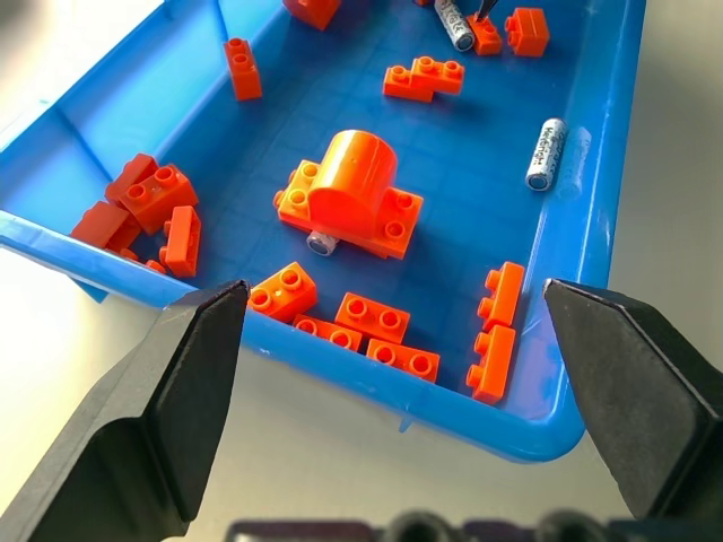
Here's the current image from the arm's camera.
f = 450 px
[request] Which is the more distant of pixel column 523, row 254 and pixel column 57, row 36?
[reply] pixel column 57, row 36
[request] What's the depth of pixel column 127, row 317 in this frame, in inches? Digits only.
[reply] 7.7
[request] how far away is pixel column 212, row 303 from the camera in this shot
(in inches) Digits only.
[reply] 3.3
[request] From this vantage point, how far off is pixel column 151, row 185, in inches? Digits only.
[reply] 7.4
